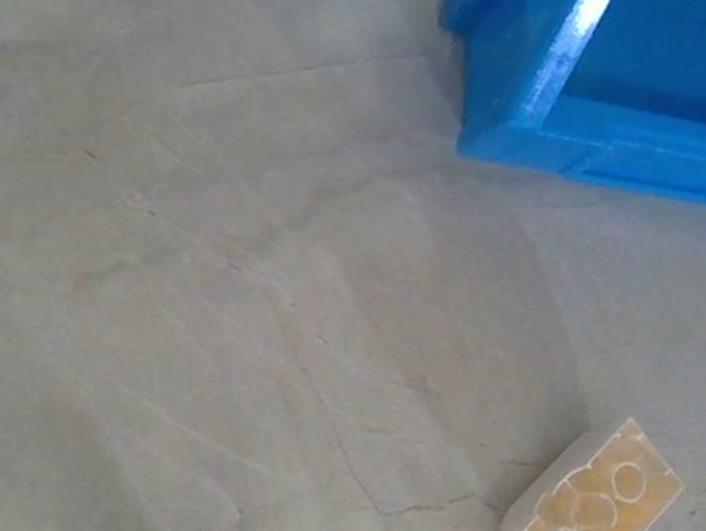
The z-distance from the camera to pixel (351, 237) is 28 cm.
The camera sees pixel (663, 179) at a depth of 28 cm.
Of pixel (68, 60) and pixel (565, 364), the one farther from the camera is pixel (565, 364).
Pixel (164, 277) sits 25 cm from the camera.
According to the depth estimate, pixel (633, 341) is 31 cm from the camera.
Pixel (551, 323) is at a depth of 30 cm.
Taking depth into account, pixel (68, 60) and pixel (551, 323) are 20 cm apart.
